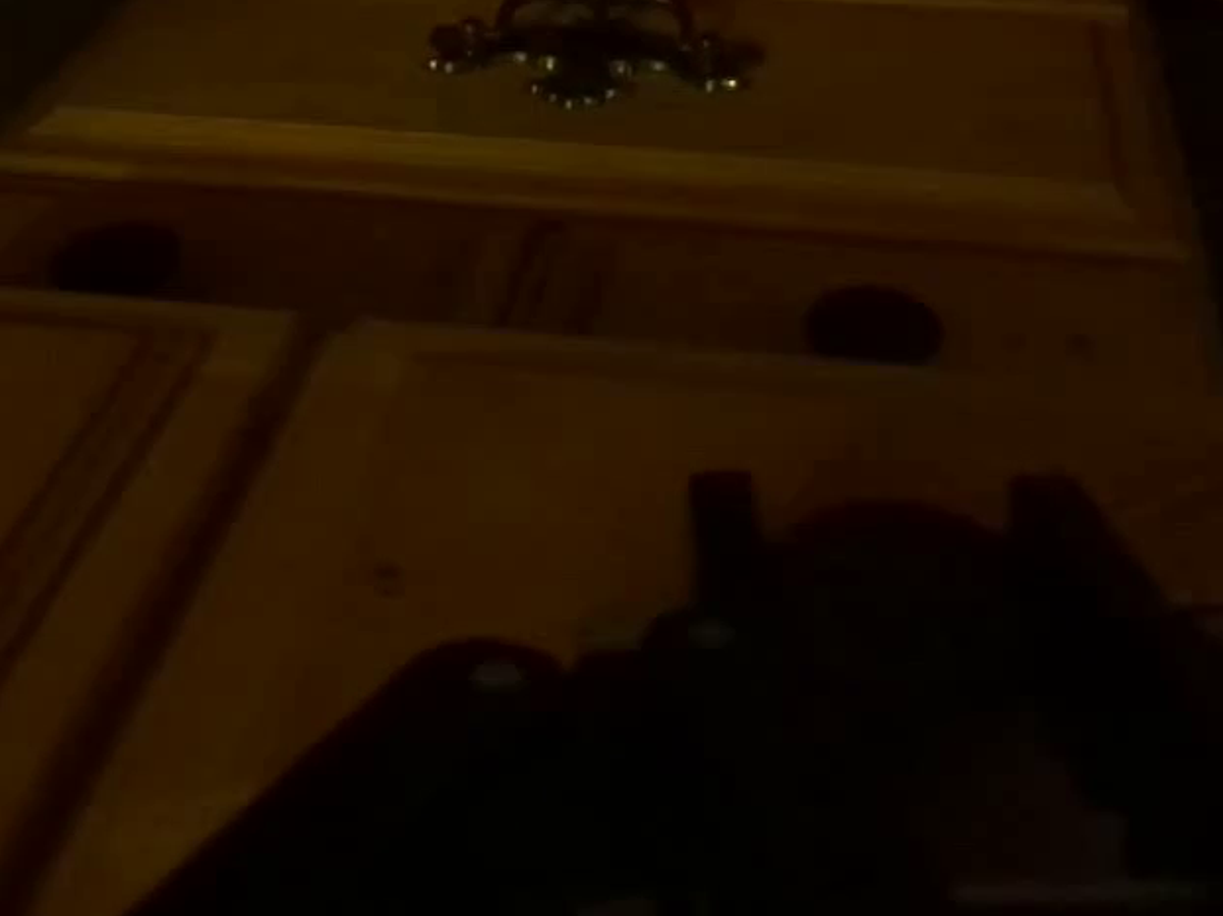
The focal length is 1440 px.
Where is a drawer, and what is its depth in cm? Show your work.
Location: (1084, 319)
Edges: (530, 281), (1216, 332)
Span in pixels = √((1216 - 530)² + (332 - 281)²) = 688 px
Real span ≈ 17.8 cm
Depth = focal length · real span / span in pixels = 1440 · 17.8 / 688 = 37.3 cm
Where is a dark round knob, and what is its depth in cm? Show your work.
Location: (873, 325)
Edges: (805, 318), (944, 331)
Span in pixels = √((944 - 805)² + (331 - 318)²) = 140 px
Real span ≈ 3.2 cm
Depth = focal length · real span / span in pixels = 1440 · 3.2 / 140 = 32.9 cm
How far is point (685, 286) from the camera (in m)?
0.381
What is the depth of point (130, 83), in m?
0.456
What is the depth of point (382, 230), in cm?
40.3
